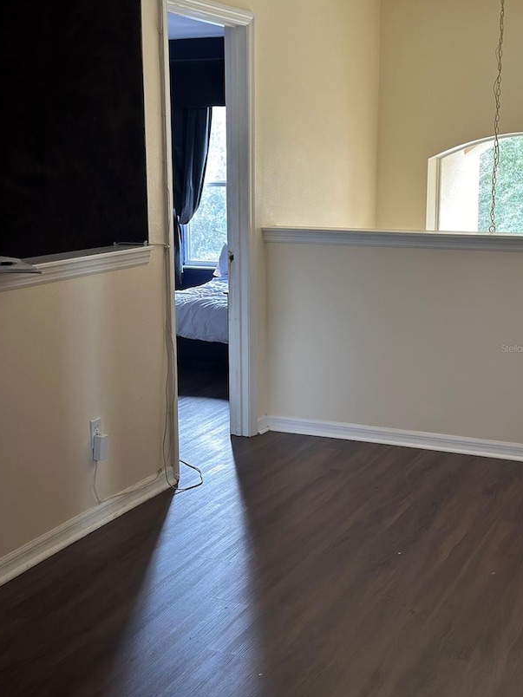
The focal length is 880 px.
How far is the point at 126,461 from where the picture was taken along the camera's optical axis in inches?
145

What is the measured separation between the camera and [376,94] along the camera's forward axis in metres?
6.07

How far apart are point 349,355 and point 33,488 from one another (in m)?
1.92

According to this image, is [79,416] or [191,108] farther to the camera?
[191,108]

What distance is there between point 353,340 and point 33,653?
240 cm

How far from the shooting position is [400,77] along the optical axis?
6059 millimetres

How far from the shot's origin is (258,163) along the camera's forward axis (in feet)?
14.5

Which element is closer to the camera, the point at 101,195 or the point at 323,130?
the point at 101,195

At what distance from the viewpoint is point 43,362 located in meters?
3.17

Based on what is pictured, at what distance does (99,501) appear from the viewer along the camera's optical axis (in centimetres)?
354

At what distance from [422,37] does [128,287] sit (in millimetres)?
3413

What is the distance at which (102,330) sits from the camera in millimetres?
3483

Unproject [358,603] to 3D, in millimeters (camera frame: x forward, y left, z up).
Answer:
(2879, -319, -838)

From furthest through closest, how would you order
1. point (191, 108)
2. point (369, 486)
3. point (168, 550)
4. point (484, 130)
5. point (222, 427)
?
point (191, 108) > point (484, 130) > point (222, 427) > point (369, 486) > point (168, 550)

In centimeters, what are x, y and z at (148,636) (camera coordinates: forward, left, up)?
(268, 34, -88)

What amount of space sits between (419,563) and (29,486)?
1425mm

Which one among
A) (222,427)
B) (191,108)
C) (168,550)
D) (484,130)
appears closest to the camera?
(168,550)

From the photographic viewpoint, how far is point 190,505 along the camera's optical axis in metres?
3.73

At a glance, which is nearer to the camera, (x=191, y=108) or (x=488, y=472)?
(x=488, y=472)

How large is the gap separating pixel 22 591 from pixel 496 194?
4600mm

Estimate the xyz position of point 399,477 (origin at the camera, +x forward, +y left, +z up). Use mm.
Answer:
(4008, -630, -588)

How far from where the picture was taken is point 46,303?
3155 millimetres

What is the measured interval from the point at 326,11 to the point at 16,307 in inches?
117
